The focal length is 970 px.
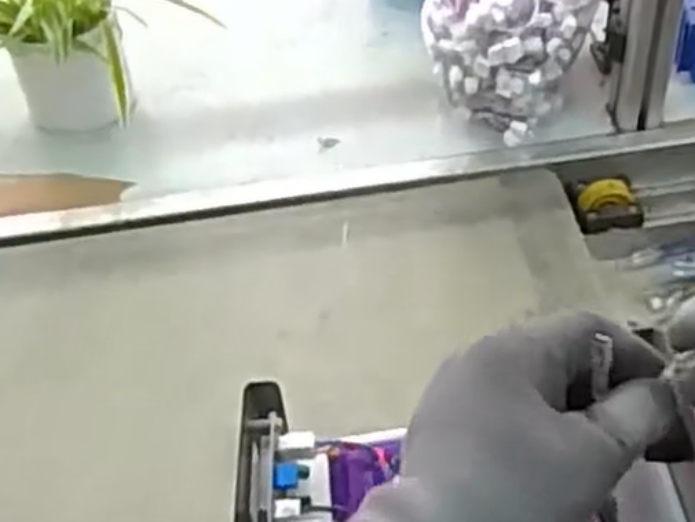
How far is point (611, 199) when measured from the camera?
0.816 metres

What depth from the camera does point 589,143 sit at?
83.7cm

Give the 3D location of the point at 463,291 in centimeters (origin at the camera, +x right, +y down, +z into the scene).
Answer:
(9.2, 2.2, 75.3)

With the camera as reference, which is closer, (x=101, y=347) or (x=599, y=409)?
(x=599, y=409)

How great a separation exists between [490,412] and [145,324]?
45.0 centimetres

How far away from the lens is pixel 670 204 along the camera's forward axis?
0.860 metres

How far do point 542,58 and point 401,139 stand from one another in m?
0.152

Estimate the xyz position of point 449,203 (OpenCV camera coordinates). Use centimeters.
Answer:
(8.7, -4.9, 80.7)

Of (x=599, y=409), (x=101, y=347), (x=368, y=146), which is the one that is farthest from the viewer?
(x=368, y=146)

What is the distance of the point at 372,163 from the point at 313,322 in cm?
17.6

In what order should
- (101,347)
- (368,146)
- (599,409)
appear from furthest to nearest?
(368,146) > (101,347) > (599,409)

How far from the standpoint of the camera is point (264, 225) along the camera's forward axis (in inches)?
31.63

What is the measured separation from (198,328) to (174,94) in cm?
27.3

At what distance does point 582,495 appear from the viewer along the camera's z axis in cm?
33.5

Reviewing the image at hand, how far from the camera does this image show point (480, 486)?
1.067 ft

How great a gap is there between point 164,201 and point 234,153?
0.073 metres

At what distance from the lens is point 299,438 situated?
470 mm

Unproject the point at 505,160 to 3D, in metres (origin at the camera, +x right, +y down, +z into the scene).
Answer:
(0.138, -0.087, 0.822)

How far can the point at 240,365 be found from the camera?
71.9 centimetres

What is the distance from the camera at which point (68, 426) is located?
71.2 centimetres

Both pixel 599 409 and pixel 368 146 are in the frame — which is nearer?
pixel 599 409

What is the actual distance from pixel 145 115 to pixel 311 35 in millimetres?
195
